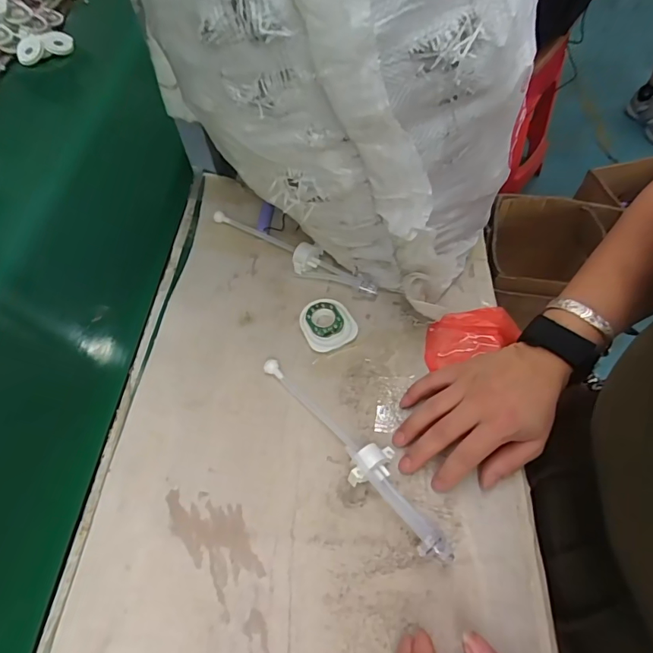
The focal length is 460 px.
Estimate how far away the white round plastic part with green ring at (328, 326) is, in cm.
44.6
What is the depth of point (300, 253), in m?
0.48
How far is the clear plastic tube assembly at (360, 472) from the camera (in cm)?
36.9
